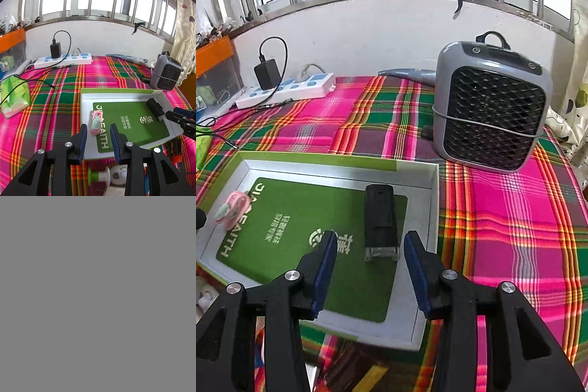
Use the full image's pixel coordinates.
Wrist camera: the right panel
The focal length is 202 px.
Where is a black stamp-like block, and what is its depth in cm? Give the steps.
Position in the image: (381, 223)
Endpoints: (364, 223), (396, 222)
Size in the image = sqrt((396 - 364)**2 + (223 - 222)**2) = 32 px
Actual size ~ 2.5 cm
Depth = focal length * actual size / size in the image = 202 * 2.5 / 32 = 15.8 cm
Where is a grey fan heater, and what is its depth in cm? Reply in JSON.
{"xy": [490, 107], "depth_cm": 14.2}
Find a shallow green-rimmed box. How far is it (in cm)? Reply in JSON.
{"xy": [317, 164], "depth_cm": 20.3}
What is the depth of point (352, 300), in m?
0.137
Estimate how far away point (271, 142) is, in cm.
27.7
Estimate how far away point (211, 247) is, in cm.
17.1
